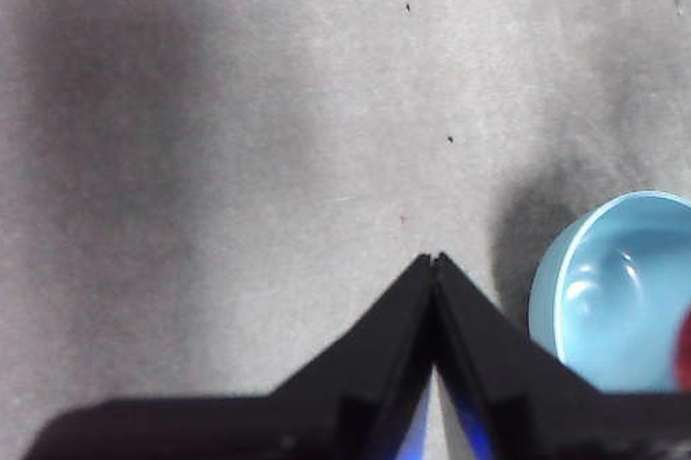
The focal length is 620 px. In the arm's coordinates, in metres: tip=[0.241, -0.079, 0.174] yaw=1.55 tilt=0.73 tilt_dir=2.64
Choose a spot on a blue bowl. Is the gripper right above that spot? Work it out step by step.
Blue bowl: pixel (624, 271)
Spot straight below the gripper: (287, 311)
Offset right in the picture ≈ 0.183 m
Offset up in the picture ≈ 0.023 m
Picture right, in the arm's axes = (cos(yaw), sin(yaw)) = (cos(1.55), sin(1.55)) = (0.021, 1.000)
Picture up, in the arm's axes = (-sin(yaw), cos(yaw)) = (-1.000, 0.021)
Move = offset right × picture right + offset up × picture up = 0.183 × (0.021, 1.000) + 0.023 × (-1.000, 0.021) = (-0.019, 0.183) m
Goal = tip + move = (0.241, -0.079) + (-0.019, 0.183) = (0.222, 0.104) m
Distance to move = √((-0.019)² + 0.183²) = 0.184 m
Lined up (within 0.02 m)? 0.184 ≥ 0.02, so no
